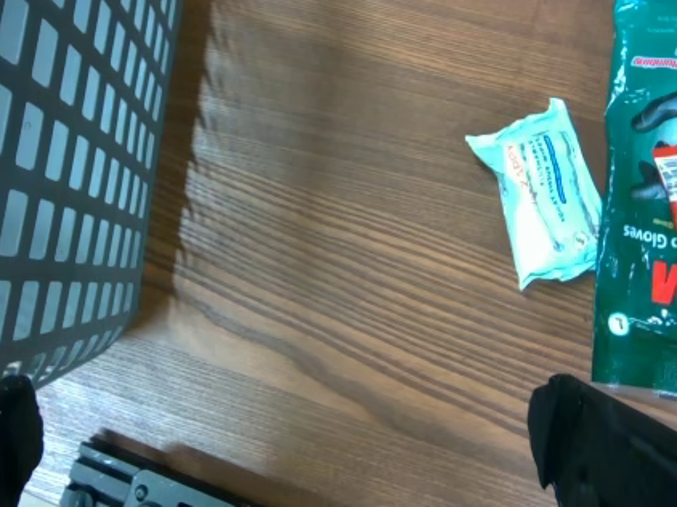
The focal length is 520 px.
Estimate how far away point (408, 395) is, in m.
0.38
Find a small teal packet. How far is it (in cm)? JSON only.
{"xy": [533, 156], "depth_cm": 36.2}
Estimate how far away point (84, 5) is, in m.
0.24
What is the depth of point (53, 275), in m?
0.25
